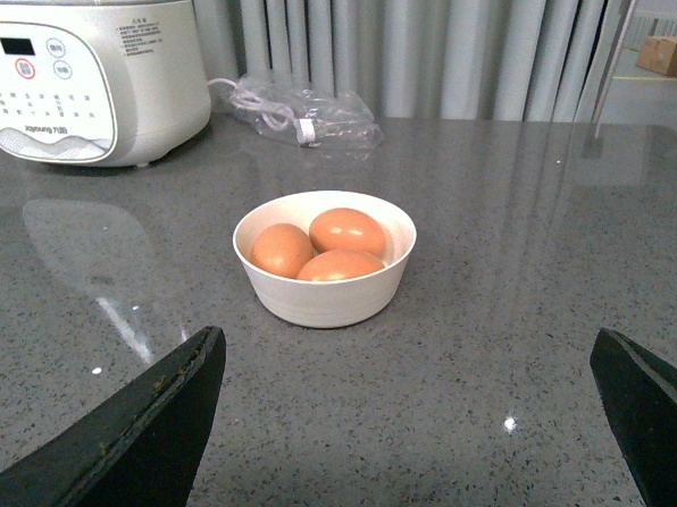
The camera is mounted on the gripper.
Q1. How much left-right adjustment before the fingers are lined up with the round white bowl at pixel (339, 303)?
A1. Left: 2.3 cm.

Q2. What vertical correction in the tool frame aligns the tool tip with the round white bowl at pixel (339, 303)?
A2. Down: 9.4 cm.

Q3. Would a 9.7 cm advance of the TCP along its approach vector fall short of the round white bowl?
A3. Yep.

